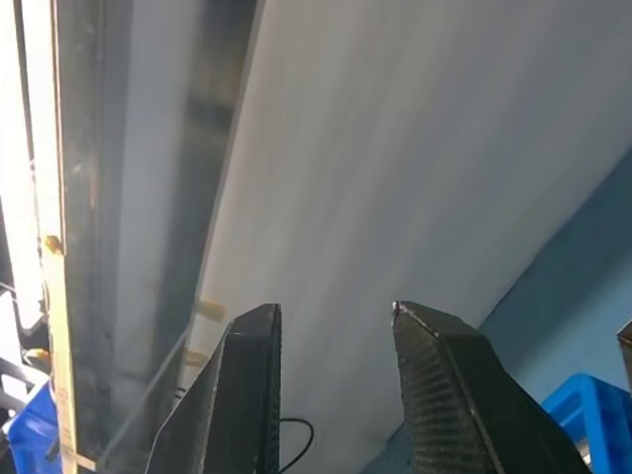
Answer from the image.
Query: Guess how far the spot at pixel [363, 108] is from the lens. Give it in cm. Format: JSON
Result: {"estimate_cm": 90.0}
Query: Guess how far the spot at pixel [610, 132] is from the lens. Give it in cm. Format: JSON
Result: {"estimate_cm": 90.6}
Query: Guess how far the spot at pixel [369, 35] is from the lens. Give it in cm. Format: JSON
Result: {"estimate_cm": 84.5}
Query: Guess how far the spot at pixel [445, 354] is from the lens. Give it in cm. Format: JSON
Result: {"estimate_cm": 7.7}
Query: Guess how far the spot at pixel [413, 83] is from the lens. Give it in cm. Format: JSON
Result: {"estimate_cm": 87.5}
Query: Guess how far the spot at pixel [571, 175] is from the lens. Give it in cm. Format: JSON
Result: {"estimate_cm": 93.7}
